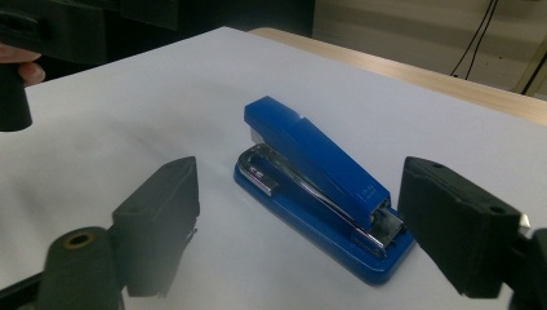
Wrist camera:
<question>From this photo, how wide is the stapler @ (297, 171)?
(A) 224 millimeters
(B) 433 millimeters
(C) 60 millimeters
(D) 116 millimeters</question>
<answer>C</answer>
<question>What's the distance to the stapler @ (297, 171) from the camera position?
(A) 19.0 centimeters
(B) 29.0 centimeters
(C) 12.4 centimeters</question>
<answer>A</answer>
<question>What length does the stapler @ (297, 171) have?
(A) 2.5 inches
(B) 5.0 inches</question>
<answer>B</answer>
